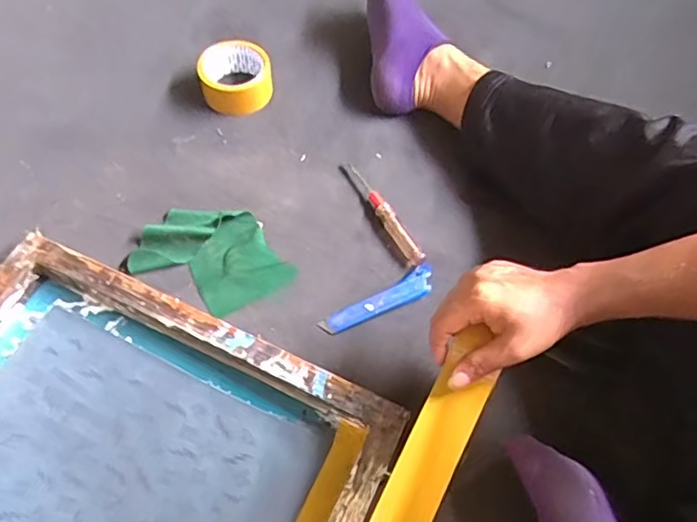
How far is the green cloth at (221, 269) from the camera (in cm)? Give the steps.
Edge pixels: (125, 268), (297, 268)
Real span across the line of sight ≈ 20.0 cm
Apparent span = 297 - 125 = 172 px
Focal length ≈ 590 px
Distance from the camera = focal length · real span / apparent span = 590 · 20.0 / 172 = 68.6 cm
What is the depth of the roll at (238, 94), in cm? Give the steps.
Edge pixels: (196, 74), (272, 74)
Real span across the line of sight ≈ 10.3 cm
Apparent span = 272 - 196 = 76 px
Distance from the camera = focal length · real span / apparent span = 590 · 10.3 / 76 = 80.0 cm
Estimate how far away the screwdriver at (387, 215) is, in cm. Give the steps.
Edge pixels: (348, 164), (417, 265)
Real span across the line of sight ≈ 15.1 cm
Apparent span = √((417 - 348)² + (265 - 164)²) = 122 px
Distance from the camera = focal length · real span / apparent span = 590 · 15.1 / 122 = 73.0 cm
